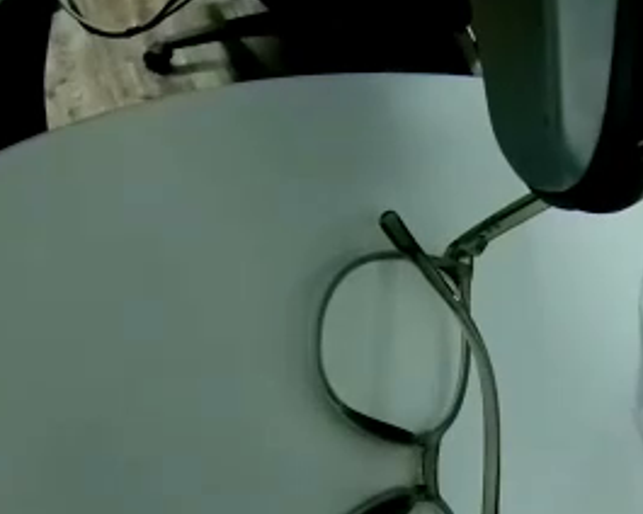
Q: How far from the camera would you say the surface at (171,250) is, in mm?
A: 93
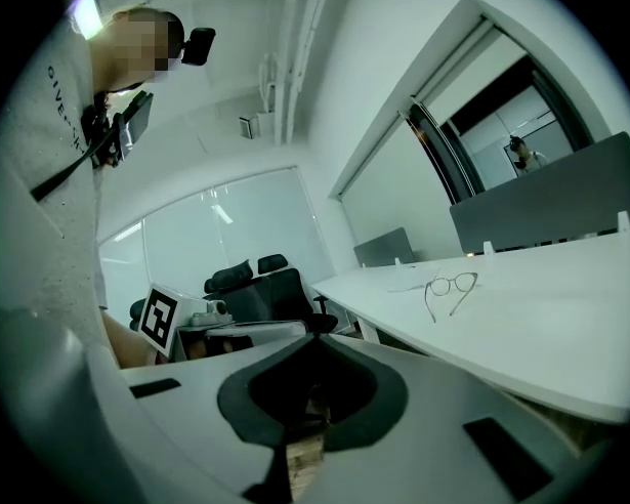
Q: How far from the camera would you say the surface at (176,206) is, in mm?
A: 1682
